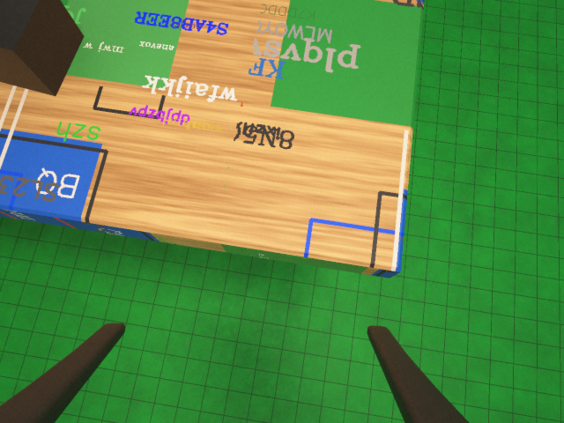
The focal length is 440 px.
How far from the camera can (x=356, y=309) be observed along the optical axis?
2.765 feet

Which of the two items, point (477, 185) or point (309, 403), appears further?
point (477, 185)

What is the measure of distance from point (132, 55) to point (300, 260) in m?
0.16

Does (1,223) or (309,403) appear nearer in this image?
(309,403)

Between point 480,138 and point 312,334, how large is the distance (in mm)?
543

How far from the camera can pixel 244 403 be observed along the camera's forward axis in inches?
31.40

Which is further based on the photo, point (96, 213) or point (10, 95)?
point (10, 95)

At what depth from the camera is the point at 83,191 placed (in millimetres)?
252

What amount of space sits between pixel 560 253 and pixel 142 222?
35.06 inches

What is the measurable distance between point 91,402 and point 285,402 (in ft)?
1.15

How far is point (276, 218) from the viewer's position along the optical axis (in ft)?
0.81

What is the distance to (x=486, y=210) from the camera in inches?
35.31

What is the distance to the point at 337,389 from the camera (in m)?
0.80

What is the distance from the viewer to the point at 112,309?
84.3cm

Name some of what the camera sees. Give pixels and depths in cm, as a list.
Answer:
- cube [36,44]: 24.1 cm

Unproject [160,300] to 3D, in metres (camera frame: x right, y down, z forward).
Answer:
(-0.232, 0.171, 0.847)

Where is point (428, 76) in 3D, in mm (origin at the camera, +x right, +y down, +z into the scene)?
(326, -301, 982)

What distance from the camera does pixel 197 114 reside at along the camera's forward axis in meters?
0.27
